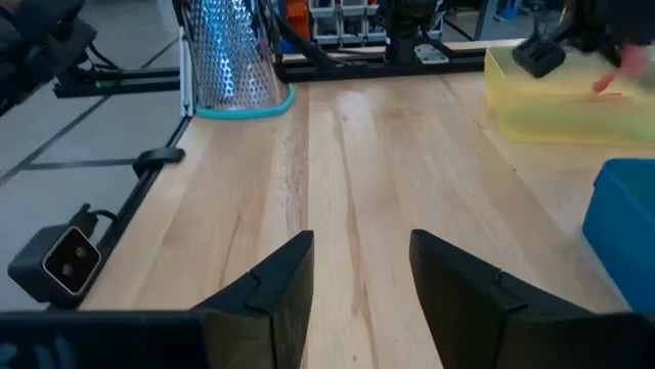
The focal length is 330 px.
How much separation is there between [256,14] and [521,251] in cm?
43.0

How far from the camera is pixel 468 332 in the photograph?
7.0cm

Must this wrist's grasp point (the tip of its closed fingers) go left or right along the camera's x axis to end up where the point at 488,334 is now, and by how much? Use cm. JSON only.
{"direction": "right", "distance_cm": 2.0}

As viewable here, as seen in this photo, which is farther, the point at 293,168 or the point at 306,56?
the point at 306,56

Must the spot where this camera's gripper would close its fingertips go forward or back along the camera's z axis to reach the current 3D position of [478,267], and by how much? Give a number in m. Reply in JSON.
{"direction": "back", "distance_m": 0.033}

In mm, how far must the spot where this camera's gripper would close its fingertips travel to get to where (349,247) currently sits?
196

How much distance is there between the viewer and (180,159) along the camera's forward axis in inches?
16.93

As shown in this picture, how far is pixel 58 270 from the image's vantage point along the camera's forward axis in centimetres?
24.8

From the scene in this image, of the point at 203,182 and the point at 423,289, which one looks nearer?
the point at 423,289

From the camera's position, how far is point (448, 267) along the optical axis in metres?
0.078

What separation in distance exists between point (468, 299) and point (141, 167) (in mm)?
441

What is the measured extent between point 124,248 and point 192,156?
0.514 feet

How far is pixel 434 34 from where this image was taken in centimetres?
66.8

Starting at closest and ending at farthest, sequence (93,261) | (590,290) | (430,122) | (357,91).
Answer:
(590,290) → (93,261) → (430,122) → (357,91)

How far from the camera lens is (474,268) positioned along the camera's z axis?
0.251ft

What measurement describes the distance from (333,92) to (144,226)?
0.365 metres

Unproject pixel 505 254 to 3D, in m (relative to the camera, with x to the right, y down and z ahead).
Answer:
(0.152, 0.059, 0.287)

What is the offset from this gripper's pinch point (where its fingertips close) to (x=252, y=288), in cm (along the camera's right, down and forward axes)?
(-2.6, 0.2, -4.3)

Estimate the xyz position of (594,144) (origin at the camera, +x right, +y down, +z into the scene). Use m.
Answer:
(0.331, -0.054, 0.411)

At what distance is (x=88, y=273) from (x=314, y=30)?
2.284 metres

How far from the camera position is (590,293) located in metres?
0.253

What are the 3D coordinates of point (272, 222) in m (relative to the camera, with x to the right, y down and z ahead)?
(-0.057, 0.036, 0.331)

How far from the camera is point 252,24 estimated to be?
455 millimetres

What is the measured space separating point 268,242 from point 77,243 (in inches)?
6.12

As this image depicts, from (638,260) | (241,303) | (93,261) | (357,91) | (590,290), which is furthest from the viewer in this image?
(357,91)

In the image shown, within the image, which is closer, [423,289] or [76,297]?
[423,289]

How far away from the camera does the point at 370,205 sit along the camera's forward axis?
0.344m
